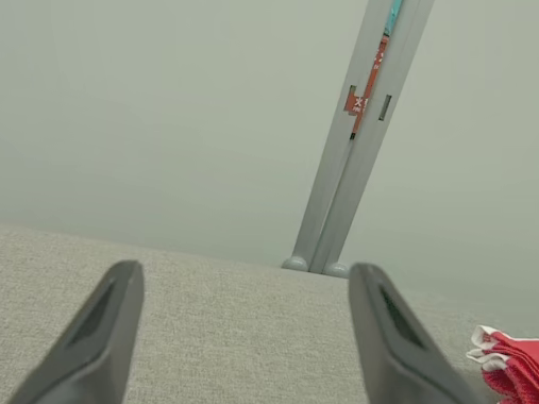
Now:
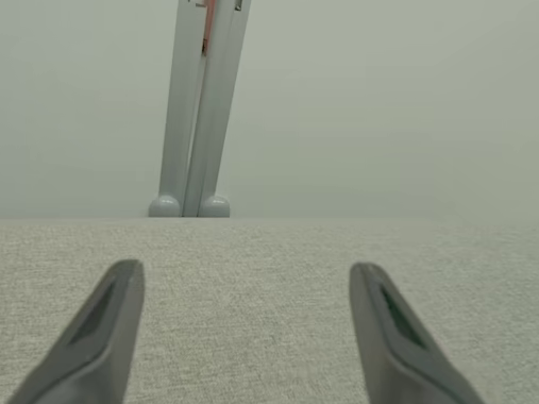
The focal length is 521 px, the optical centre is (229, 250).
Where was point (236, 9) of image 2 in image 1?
[380, 119]
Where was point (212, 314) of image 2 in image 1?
[347, 340]
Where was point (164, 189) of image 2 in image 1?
[296, 252]
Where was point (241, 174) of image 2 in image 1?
[363, 248]
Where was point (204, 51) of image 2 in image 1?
[351, 140]
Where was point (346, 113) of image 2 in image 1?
[462, 209]
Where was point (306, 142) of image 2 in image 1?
[423, 230]
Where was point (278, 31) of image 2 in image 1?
[411, 138]
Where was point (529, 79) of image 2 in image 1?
out of view
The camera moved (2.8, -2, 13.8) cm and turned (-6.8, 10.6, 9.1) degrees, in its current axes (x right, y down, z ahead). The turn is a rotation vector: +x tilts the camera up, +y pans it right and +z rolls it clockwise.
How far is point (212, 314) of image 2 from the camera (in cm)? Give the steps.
In image 1: (347, 340)
Lens distortion: small
Corrected for the turn = (347, 340) rotated by (6.8, -10.6, -9.1) degrees = (256, 264)
Parallax in y = 264 - 314 = -50 px
Pixels from centre = 264 - 250 = 14 px
Depth = (focal length * move down - pixels from centre * move ahead) / parallax = (521 * (-2) - 14 * 13.8) / (-50) = (-1042 - 193.2) / (-50) = -1235.2 / (-50) = 24.7 cm
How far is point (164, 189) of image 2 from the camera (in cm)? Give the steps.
In image 1: (296, 252)
Lens distortion: small
Corrected for the turn = (296, 252) rotated by (6.8, -10.6, -9.1) degrees = (194, 187)
Parallax in x = 194 - 164 = 30 px
Pixels from centre = 194 - 229 = -35 px
Depth = (focal length * move right - pixels from centre * move ahead) / parallax = (521 * 2.8 - (-35) * 13.8) / 30 = (1458.8 - (-483)) / 30 = 1941.8 / 30 = 64.7 cm
